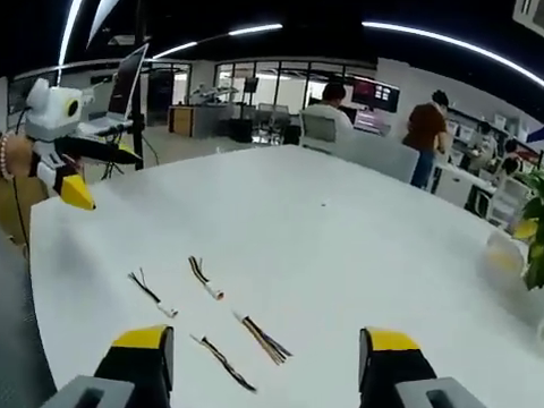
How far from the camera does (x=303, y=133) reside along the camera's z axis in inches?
96.16

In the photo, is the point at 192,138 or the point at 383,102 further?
the point at 192,138

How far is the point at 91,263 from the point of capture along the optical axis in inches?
10.78

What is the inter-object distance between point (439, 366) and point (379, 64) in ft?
20.035

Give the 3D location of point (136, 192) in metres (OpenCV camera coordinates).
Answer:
(-0.324, -0.035, 0.513)

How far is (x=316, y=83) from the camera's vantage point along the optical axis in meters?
5.712

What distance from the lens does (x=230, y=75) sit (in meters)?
6.073

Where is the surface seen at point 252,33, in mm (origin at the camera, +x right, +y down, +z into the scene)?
(-413, -4110, 4670)

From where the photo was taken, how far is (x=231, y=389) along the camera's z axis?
165mm

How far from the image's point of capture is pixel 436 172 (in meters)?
2.270

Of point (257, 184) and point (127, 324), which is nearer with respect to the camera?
point (127, 324)

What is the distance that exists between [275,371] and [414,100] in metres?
5.728

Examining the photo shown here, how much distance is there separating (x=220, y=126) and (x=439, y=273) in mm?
5480

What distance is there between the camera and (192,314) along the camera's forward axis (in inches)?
9.38

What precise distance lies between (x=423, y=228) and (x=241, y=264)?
0.495 metres

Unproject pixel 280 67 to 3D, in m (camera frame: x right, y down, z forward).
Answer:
(0.267, -3.768, 5.835)

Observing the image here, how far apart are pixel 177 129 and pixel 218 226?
534.2 centimetres

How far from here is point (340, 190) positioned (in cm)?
69.0

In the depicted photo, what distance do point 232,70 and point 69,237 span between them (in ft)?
22.808

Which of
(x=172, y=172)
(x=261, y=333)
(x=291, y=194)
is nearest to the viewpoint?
(x=261, y=333)

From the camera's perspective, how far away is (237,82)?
241.83 inches

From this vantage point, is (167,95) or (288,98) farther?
(288,98)

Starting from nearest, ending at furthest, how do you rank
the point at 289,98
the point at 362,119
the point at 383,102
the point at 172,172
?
the point at 172,172
the point at 383,102
the point at 362,119
the point at 289,98
